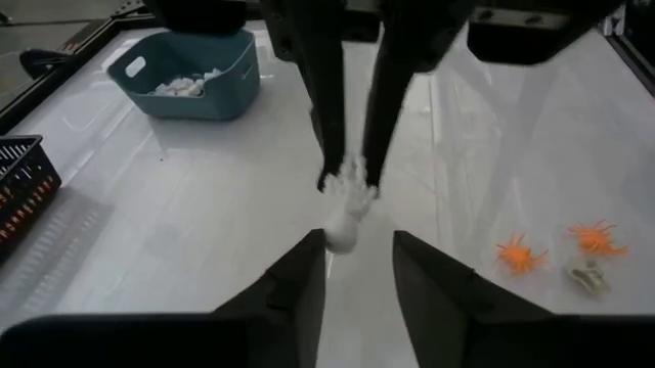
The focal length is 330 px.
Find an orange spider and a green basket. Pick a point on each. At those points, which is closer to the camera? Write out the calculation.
Orange spider: at (595, 238), depth ≈ 22.4 cm
Green basket: at (171, 55), depth ≈ 41.1 cm
Depths: 22.4 < 41.1
Answer: orange spider
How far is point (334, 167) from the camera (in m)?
0.12
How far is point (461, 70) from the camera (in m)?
0.37
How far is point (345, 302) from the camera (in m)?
0.22
